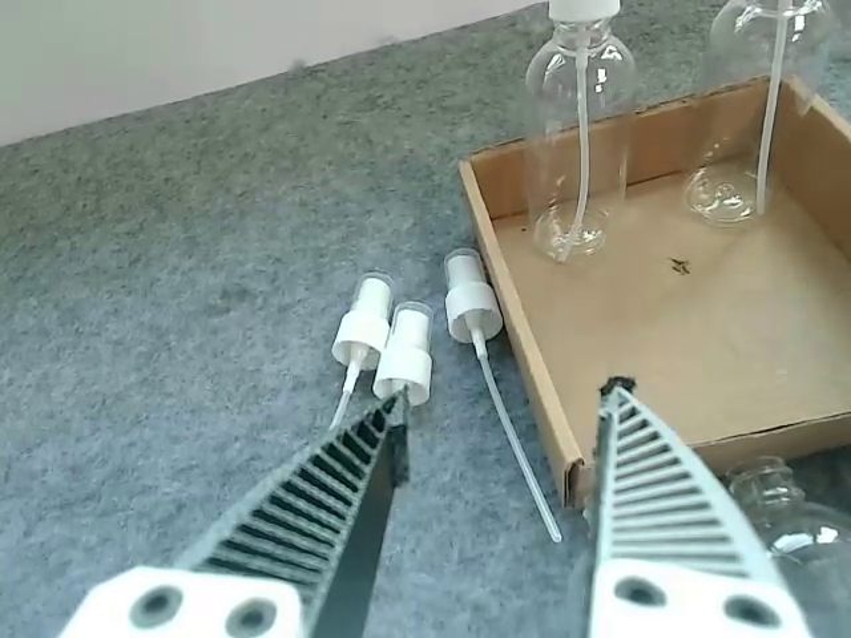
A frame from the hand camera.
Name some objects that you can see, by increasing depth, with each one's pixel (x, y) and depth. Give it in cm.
- clear plastic bottle: [810, 542], 17.1 cm
- white spray pump: [781, 32], 21.1 cm
- clear plastic bottle: [770, 41], 21.4 cm
- clear plastic bottle: [581, 84], 21.4 cm
- white spray pump: [406, 362], 24.0 cm
- brown cardboard box: [738, 339], 24.0 cm
- white spray pump: [474, 317], 24.8 cm
- white spray pump: [362, 335], 25.2 cm

